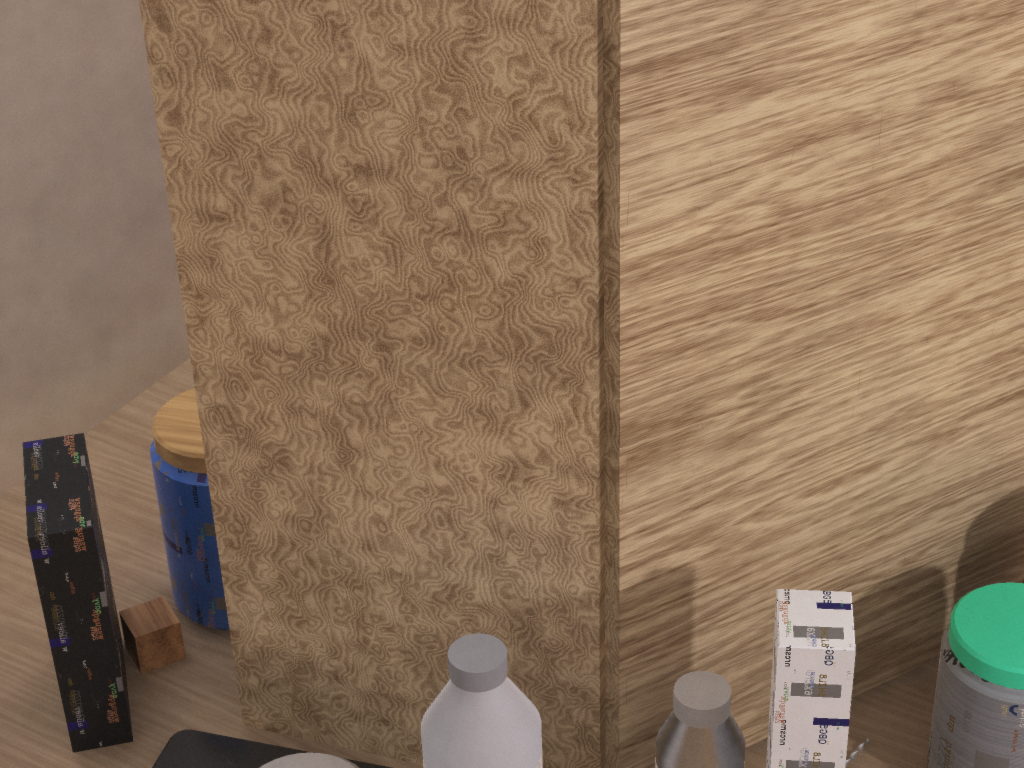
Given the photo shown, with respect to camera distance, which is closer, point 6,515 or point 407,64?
point 407,64

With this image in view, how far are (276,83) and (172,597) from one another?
18.57 inches

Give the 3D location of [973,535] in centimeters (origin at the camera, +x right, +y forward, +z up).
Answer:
(27.7, 115.7, -9.1)

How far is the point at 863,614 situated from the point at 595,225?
358 millimetres

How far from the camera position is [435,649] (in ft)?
3.553

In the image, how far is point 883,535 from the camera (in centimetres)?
111.0

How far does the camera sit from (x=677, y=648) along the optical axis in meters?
1.061

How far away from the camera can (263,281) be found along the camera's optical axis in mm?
981

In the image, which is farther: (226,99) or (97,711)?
(97,711)

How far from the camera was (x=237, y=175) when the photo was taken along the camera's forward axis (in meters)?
0.951

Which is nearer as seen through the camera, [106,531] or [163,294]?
[106,531]

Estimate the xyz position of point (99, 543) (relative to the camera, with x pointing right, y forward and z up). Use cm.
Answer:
(-24.0, 112.2, -9.3)

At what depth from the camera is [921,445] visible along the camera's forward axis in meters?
1.089

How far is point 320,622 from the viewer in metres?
1.101

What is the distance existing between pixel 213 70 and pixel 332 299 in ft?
0.426

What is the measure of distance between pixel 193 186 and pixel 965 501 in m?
0.490

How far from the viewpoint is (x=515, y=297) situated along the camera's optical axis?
93.6cm

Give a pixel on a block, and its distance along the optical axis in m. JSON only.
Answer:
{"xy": [152, 634], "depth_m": 1.201}
